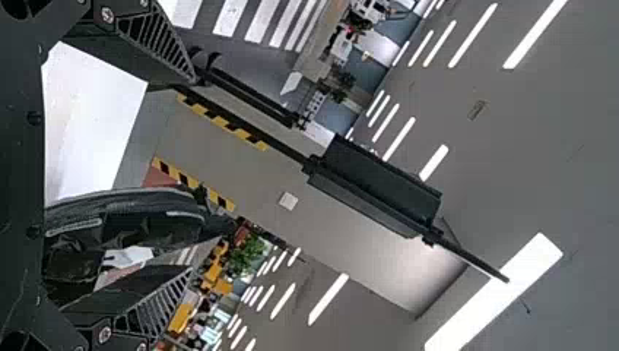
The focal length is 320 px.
Input: hey which is further back, the spot at pixel (393, 211) or the spot at pixel (257, 28)
Output: the spot at pixel (257, 28)
Input: How far does the spot at pixel (520, 110) lie from the point of view of this shot? Use m.
Output: ~3.02 metres
Input: How far from the spot at pixel (463, 164) is the spot at pixel (254, 326)? Use m.
Output: ~7.32 metres
Input: What's nearer the camera in this picture, the spot at pixel (231, 81) or the spot at pixel (254, 326)?
Output: the spot at pixel (231, 81)
Input: Check if the spot at pixel (580, 158) is closer to camera than the spot at pixel (463, 164).
Output: yes
Input: distance from the spot at pixel (580, 158) to the spot at pixel (231, 81)? Use m.
Output: ~2.54 metres
Input: Estimate, in the real 3D scene, the distance from the spot at pixel (257, 28) to the spot at pixel (393, 211). Use m.
Output: ~2.38 metres
